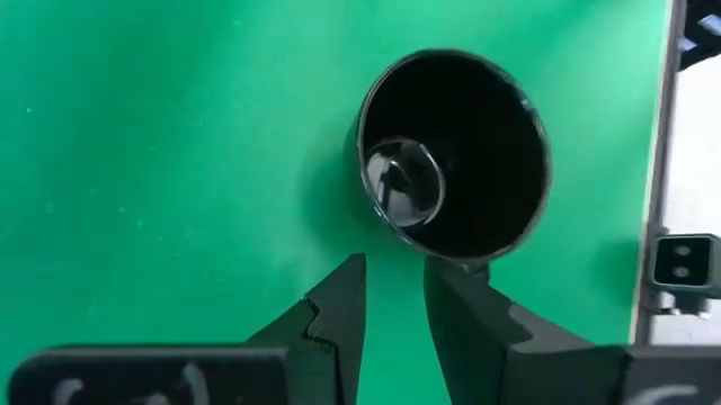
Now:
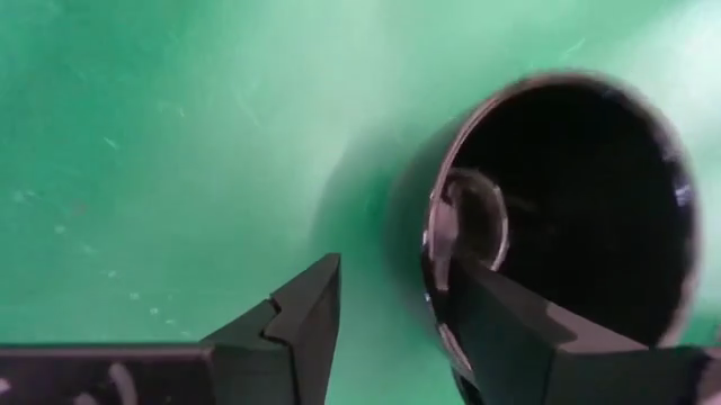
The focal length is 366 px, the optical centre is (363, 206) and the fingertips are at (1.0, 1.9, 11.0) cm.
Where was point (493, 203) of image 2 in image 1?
[423, 156]
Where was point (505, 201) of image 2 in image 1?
[430, 152]
